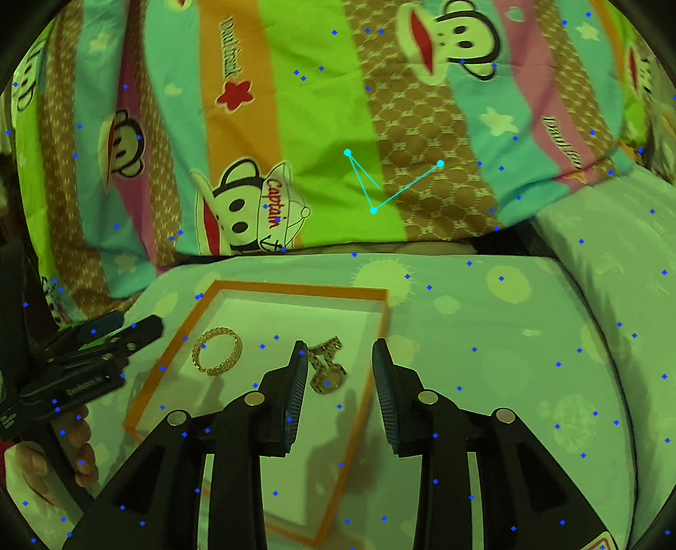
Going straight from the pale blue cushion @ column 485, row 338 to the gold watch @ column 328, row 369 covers 14 cm.
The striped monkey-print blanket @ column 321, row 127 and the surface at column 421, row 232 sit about 22 cm from each other.
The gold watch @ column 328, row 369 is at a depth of 20 cm.
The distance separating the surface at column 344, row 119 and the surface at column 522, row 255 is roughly 32 cm.
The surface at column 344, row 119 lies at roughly 33 cm from the camera.
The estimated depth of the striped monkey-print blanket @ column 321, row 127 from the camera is 34 cm.
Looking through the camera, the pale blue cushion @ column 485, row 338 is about 20 cm away.
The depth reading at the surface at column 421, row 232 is 35 cm.
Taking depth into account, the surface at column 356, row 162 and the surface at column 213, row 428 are 37 cm apart.
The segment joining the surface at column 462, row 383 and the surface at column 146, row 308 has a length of 44 cm.
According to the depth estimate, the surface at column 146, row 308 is 34 cm from the camera.
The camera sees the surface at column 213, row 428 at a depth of 6 cm.
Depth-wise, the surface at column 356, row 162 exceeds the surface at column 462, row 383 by 18 cm.
